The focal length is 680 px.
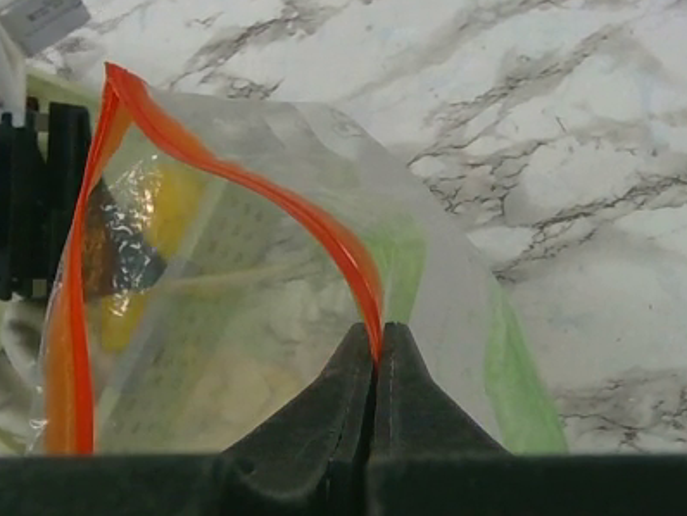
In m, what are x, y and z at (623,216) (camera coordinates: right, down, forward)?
(0.155, -0.023, 0.362)

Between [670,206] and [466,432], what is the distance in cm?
31.6

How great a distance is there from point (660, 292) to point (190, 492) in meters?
0.355

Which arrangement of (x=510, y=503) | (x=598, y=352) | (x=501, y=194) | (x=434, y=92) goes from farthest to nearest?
(x=434, y=92) > (x=501, y=194) > (x=598, y=352) > (x=510, y=503)

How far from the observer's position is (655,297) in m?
0.345

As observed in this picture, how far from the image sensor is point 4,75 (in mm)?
325

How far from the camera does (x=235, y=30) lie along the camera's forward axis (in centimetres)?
51.9

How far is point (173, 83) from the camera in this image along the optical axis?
0.532m

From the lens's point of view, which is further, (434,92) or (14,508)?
(434,92)

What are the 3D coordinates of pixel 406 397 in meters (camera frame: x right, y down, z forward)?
(0.009, 0.021, 0.100)

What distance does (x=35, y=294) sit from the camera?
1.144 ft

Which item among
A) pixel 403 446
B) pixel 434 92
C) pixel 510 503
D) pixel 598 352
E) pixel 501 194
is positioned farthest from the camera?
pixel 434 92

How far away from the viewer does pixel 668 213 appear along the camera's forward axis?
35.2 centimetres

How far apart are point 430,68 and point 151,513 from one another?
0.432 metres

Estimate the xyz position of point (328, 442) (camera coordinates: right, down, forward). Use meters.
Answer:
(-0.002, 0.023, 0.085)

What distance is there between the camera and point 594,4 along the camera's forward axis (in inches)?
15.74

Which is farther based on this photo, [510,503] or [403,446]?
[403,446]

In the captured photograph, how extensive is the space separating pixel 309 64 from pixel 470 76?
0.120 meters

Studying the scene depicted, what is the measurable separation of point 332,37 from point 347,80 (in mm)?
39

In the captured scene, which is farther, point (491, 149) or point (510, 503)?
point (491, 149)

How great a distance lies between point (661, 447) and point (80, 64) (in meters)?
0.524

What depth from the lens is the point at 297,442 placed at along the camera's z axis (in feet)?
0.281

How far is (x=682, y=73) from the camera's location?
36.7 cm
